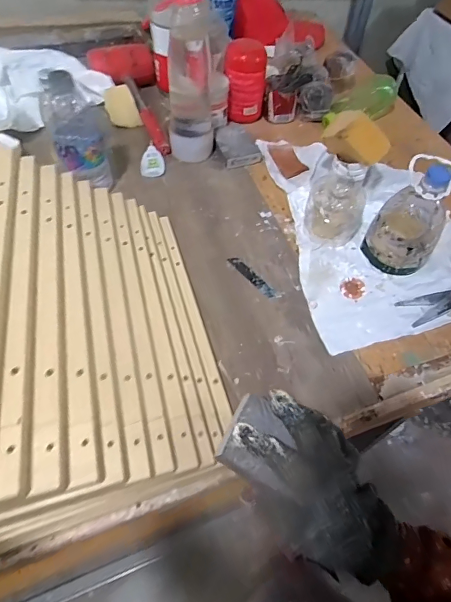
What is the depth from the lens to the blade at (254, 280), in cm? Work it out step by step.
Opposite edges: (231, 257), (275, 298)
Real size parallel to the image plane ≈ 9.2 cm
Size in pixels = √((275 − 231)² + (298 − 257)²) = 60 px
Focal length ≈ 400 px
Depth = focal length × real size ÷ size in pixels = 400 × 9.2 ÷ 60 = 61.3 cm
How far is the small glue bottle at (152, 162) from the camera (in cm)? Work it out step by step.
Opposite edges: (150, 142), (150, 178)
Real size parallel to the image plane ≈ 6.6 cm
Size in pixels = 178 − 142 = 36 px
Depth = focal length × real size ÷ size in pixels = 400 × 6.6 ÷ 36 = 73.3 cm
